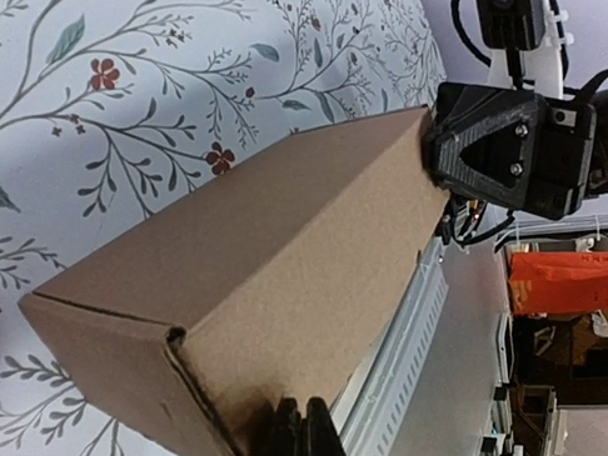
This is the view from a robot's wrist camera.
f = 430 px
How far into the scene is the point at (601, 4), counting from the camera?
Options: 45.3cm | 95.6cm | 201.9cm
45.3cm
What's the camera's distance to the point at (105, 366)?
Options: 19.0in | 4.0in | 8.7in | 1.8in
4.0in
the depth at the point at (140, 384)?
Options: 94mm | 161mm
94mm
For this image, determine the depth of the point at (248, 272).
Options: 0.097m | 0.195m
0.097m
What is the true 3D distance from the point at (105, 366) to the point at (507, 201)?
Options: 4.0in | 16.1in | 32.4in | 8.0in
8.0in
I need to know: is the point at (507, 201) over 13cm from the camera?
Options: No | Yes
Yes
